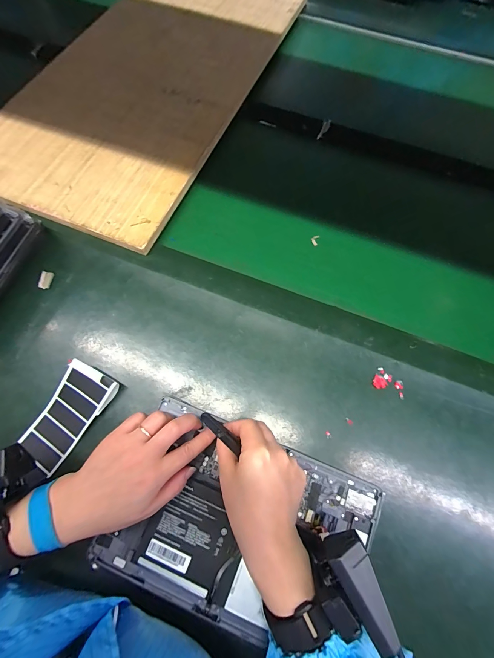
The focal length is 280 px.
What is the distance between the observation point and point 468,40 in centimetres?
65.1

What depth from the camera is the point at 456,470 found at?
319mm

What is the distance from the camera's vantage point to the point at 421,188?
50.8cm

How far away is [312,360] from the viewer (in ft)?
1.157

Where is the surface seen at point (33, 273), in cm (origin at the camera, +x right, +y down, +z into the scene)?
(-28.3, -7.3, 37.8)

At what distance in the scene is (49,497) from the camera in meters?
0.251

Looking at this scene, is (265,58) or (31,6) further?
(31,6)

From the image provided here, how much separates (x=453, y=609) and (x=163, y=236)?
0.538m

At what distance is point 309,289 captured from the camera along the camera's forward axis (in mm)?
390

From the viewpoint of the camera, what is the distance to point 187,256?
396 millimetres

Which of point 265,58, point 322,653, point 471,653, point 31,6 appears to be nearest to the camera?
point 322,653

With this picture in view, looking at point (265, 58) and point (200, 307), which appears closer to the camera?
point (200, 307)

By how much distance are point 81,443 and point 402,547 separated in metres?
0.363

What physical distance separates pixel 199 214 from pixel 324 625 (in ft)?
1.526

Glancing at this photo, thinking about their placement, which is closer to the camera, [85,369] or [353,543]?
[353,543]

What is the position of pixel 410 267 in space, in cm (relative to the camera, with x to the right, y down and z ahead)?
(22.6, -8.5, 39.4)

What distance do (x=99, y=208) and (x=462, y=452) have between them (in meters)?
0.556

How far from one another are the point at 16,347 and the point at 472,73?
3.173 feet

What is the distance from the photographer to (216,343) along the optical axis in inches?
14.07

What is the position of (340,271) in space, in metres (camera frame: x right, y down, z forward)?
(0.132, -0.081, 0.402)

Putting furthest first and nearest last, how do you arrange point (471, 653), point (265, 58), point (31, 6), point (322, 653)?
1. point (31, 6)
2. point (265, 58)
3. point (471, 653)
4. point (322, 653)

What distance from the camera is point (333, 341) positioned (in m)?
0.358

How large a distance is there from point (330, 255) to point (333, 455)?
265 mm
